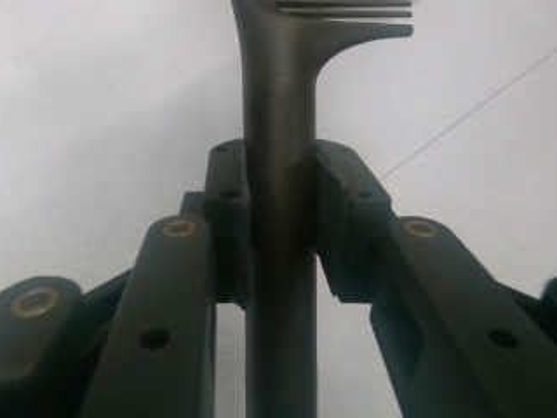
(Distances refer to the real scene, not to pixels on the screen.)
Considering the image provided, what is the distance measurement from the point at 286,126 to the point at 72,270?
0.373 feet

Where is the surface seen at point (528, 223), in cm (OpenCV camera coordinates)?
(13.3, 0.8, 20.9)

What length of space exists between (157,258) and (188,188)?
0.109 metres

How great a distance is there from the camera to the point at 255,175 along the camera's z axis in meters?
0.103

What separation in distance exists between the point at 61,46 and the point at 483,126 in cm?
23.2

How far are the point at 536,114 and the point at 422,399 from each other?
0.230 meters

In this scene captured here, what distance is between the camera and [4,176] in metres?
0.158

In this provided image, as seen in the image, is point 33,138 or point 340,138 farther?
point 340,138

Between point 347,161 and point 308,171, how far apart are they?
11 millimetres

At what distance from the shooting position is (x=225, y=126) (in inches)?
7.41

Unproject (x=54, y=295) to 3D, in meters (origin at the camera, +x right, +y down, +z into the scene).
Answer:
(-0.038, 0.015, 0.061)

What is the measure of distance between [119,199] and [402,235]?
0.131m

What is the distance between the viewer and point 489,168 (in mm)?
215

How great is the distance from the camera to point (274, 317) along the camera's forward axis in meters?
0.104

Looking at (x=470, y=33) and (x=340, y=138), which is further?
(x=470, y=33)

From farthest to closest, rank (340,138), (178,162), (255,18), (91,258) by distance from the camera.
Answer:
(340,138), (178,162), (91,258), (255,18)

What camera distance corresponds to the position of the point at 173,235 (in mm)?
76

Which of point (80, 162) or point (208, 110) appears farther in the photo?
point (208, 110)

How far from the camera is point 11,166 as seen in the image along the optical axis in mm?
160

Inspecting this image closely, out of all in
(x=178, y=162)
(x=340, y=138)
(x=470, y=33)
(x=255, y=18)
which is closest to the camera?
(x=255, y=18)

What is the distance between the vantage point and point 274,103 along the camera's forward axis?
100 mm

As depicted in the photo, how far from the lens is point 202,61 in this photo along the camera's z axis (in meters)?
0.196

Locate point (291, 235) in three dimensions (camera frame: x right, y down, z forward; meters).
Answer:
(0.003, 0.007, 0.103)
